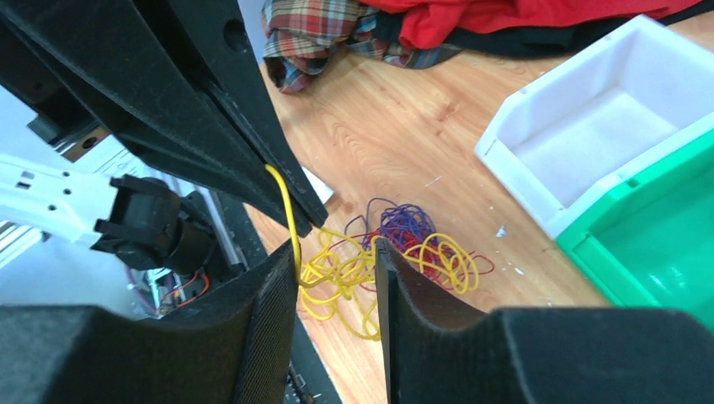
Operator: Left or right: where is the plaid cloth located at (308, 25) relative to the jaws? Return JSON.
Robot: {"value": "left"}
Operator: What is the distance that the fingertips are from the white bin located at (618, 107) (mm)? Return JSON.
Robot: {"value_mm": 381}
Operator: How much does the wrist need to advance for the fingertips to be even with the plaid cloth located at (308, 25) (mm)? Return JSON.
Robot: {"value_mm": 402}
